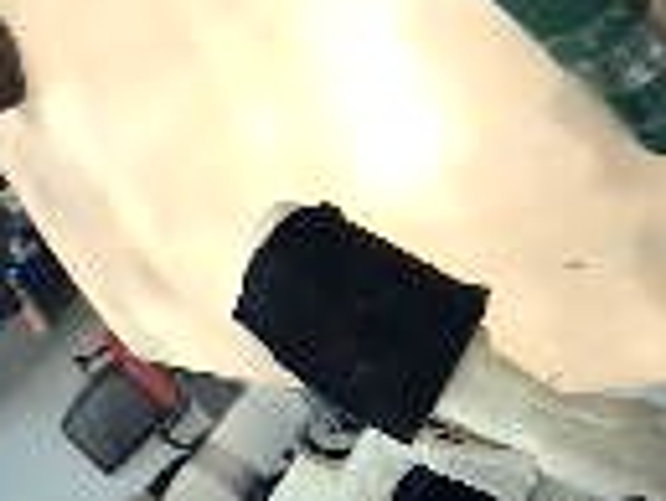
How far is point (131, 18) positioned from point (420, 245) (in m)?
0.236

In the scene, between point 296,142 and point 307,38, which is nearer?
point 307,38

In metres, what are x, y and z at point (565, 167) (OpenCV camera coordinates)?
(0.100, -0.031, 0.148)

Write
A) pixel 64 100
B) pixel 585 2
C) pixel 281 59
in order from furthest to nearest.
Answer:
pixel 64 100, pixel 281 59, pixel 585 2

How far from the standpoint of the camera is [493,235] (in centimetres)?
18.8

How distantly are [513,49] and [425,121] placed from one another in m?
0.051

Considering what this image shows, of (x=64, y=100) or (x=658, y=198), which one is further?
(x=64, y=100)

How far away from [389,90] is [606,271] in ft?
0.456

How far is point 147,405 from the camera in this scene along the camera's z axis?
2025 millimetres

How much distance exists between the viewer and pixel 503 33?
12.5 cm

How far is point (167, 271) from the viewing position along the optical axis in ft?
1.336

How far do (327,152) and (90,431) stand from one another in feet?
7.715

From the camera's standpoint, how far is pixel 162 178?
0.990 ft

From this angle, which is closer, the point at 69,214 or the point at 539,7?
the point at 539,7

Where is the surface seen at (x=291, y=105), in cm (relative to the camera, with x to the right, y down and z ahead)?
(-2.2, -7.6, 19.5)

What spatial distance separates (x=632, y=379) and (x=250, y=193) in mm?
275

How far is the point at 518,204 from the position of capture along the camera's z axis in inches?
6.70

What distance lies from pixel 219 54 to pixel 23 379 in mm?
2747

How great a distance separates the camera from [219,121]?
0.753ft

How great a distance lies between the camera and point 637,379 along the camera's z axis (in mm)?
203

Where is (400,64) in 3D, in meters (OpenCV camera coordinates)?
(0.029, -0.079, 0.154)

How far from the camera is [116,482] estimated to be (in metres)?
1.821

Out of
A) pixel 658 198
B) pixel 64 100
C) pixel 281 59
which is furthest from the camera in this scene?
pixel 64 100
